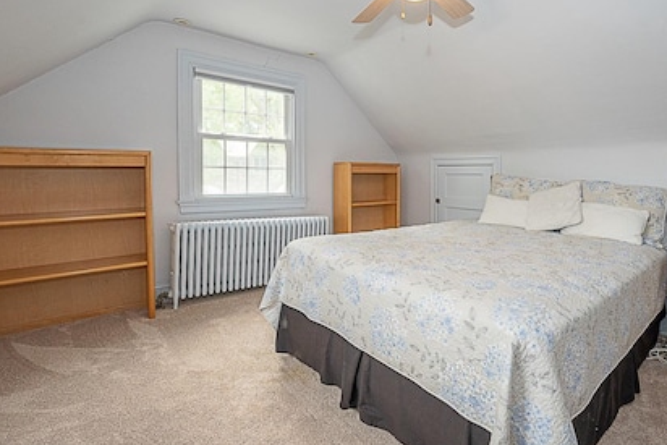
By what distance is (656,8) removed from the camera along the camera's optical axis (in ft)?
5.60

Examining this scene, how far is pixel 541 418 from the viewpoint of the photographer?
1117mm

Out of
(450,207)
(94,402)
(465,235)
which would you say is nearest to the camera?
(94,402)

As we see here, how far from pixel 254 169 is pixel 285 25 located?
1.42 m

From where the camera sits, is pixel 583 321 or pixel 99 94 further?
pixel 99 94

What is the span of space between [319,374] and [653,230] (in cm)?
237

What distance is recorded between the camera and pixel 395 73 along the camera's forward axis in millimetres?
3435

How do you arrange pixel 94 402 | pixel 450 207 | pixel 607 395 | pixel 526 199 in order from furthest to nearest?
pixel 450 207, pixel 526 199, pixel 94 402, pixel 607 395

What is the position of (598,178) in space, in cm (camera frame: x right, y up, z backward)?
(226, 38, -291)

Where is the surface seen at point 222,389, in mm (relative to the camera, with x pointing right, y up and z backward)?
(-540, -849, -2220)

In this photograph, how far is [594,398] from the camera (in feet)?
4.72

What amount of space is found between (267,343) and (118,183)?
1.81 m

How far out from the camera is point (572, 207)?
2.67 m

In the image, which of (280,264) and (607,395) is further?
(280,264)

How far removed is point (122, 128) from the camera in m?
3.33

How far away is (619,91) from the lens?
7.57ft

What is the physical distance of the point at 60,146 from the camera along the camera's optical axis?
10.3 feet

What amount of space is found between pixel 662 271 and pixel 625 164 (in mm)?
1005

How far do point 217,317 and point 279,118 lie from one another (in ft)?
6.58

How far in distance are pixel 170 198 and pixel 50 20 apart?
168 cm

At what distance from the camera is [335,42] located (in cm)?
339

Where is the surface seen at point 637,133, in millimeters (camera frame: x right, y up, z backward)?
(2329, 682, -2530)

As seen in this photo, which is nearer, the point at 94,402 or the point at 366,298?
the point at 366,298
